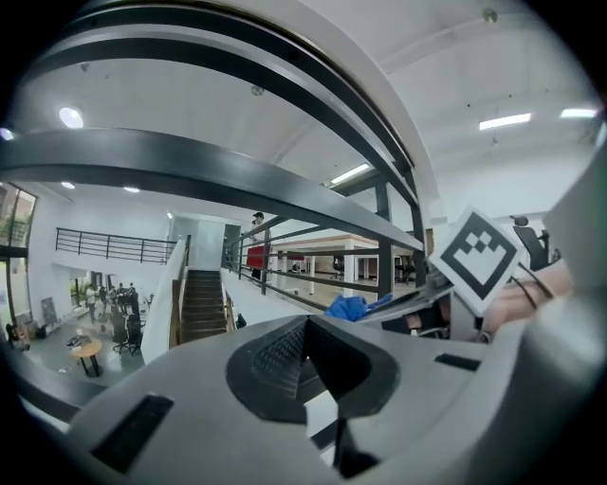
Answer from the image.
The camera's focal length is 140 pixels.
point (413, 212) distance from lens - 0.505 m
point (205, 235) distance from lens - 6.528 m
point (252, 159) distance from lens - 0.154 m
point (362, 178) distance from lens - 0.717 m
point (290, 167) distance from lens - 4.375 m
point (246, 188) distance from lens - 0.151 m
point (298, 116) camera depth - 2.594 m
